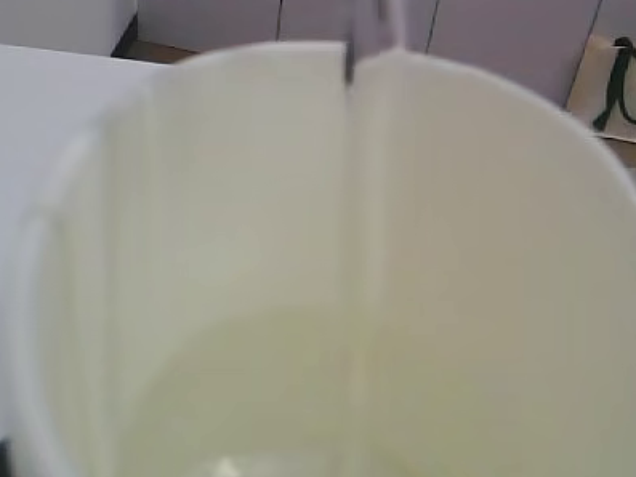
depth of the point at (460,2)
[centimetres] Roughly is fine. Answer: That's 207 centimetres.
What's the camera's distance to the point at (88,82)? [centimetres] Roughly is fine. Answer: Somewhere near 45 centimetres.
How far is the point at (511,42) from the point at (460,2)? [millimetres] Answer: About 188 millimetres, straight-line.
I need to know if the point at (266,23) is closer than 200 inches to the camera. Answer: Yes
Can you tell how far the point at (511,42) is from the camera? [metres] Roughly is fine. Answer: About 2.14 metres.
